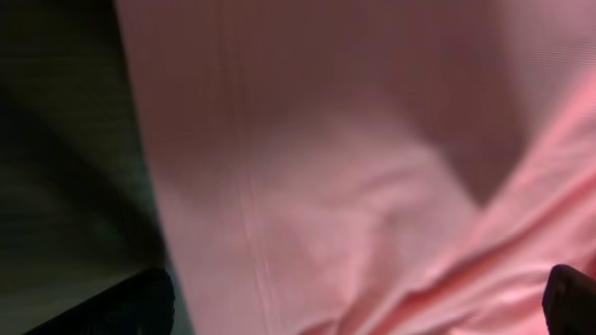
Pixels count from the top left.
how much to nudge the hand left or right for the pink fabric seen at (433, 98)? right by 2.0 centimetres
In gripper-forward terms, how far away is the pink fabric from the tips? 1.7 centimetres
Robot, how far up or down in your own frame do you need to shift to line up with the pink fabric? up by 4.2 centimetres
